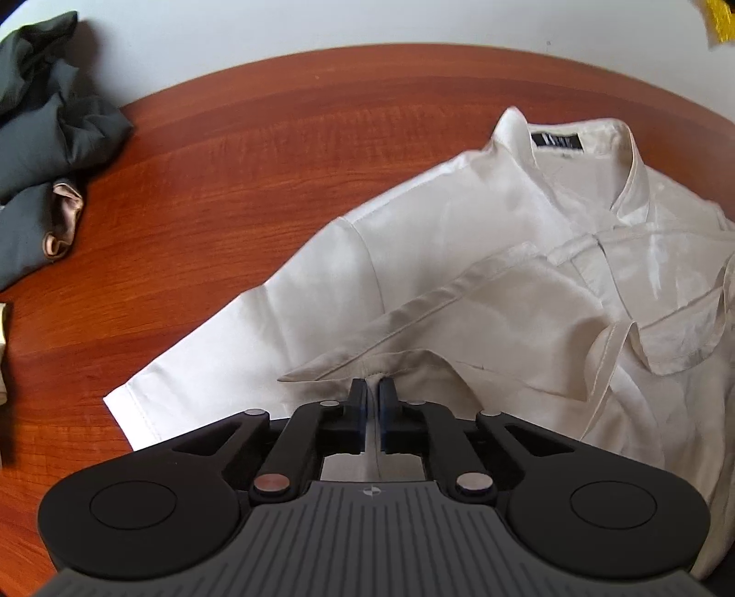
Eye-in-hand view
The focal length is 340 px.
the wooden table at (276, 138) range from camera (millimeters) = 263
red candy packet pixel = No red candy packet in view.
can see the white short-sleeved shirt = YES.
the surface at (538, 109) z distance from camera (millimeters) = 293
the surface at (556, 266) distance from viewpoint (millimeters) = 187
